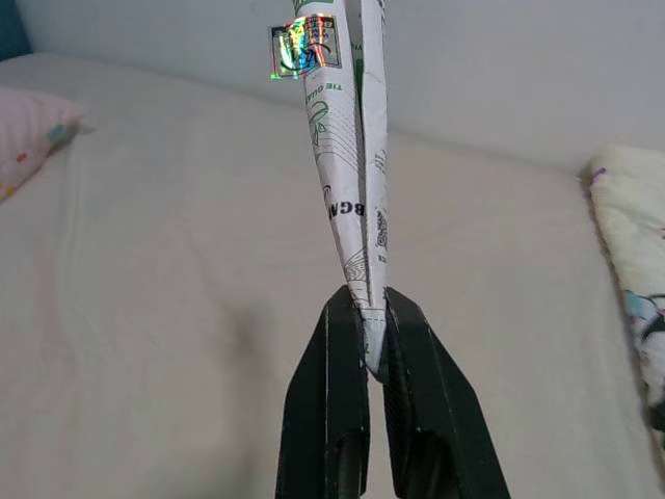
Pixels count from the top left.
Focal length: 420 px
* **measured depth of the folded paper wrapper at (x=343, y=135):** 109 mm.
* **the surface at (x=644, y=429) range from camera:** 448 mm.
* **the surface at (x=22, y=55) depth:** 972 mm.
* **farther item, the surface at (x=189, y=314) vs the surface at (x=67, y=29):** The surface at (x=67, y=29).
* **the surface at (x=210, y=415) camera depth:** 407 mm.
